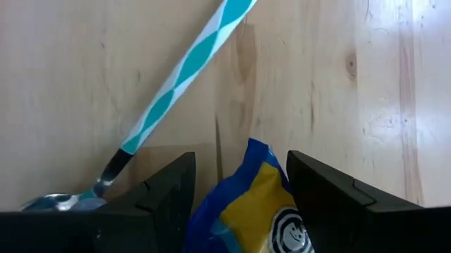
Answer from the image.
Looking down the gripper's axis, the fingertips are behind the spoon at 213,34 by 2 cm.
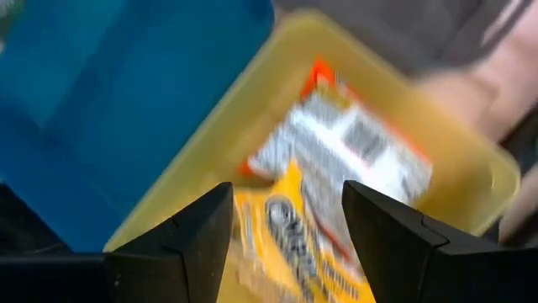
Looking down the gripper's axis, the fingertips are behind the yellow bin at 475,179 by 8 cm.
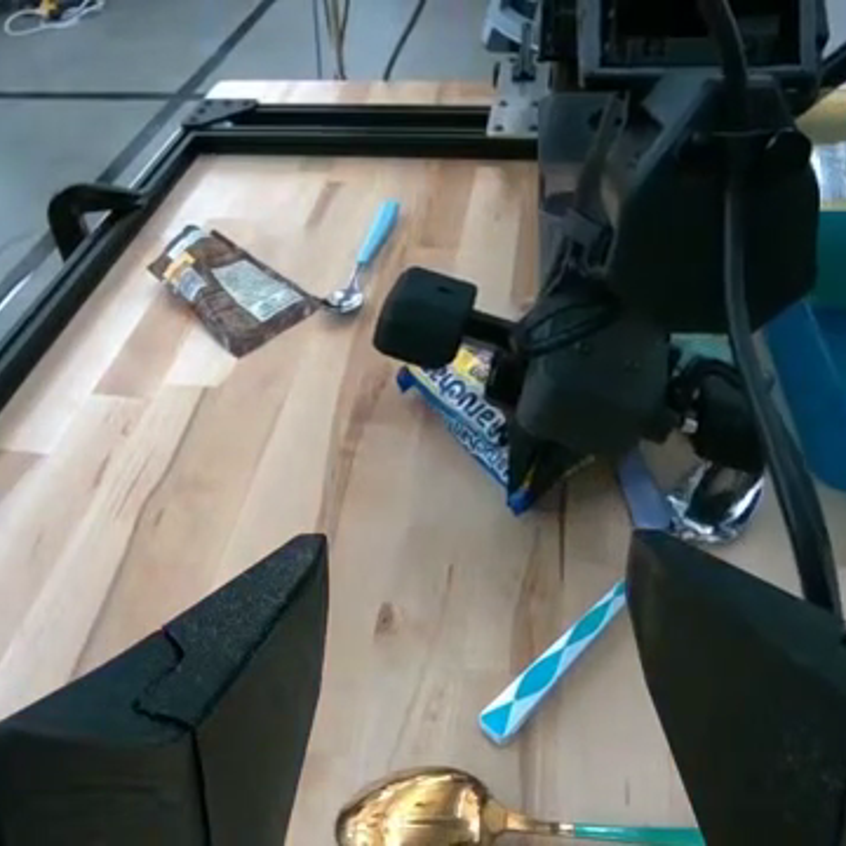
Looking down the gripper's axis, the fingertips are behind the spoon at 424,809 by 13 cm.
